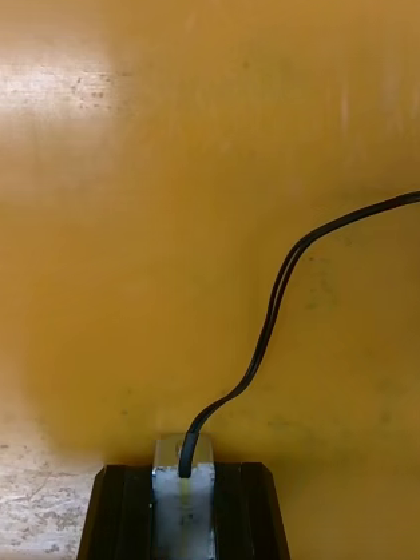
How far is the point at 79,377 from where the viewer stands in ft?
0.32

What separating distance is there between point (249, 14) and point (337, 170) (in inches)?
1.16

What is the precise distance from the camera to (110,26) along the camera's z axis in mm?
82

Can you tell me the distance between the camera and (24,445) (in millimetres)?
102

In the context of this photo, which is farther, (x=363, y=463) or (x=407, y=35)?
(x=363, y=463)

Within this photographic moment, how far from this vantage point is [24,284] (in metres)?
0.09

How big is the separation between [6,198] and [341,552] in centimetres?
9.4

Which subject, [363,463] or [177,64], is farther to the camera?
[363,463]

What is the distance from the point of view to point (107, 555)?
0.08 metres

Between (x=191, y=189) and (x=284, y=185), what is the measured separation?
1.6cm

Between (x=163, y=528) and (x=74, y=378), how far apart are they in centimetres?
3.1

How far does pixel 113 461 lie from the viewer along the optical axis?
10.3 cm

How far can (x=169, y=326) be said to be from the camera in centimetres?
9.6

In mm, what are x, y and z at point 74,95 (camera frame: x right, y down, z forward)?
(-23, -31, 85)

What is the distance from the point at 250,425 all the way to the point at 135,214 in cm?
4.5

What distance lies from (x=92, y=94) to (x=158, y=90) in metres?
0.01

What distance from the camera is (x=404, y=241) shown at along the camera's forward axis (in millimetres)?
92

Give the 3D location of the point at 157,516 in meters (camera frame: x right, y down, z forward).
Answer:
(-0.009, 0.042, 0.096)

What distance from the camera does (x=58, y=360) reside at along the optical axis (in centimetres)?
9.8

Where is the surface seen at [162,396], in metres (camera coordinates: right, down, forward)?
(-0.009, 0.021, 0.100)
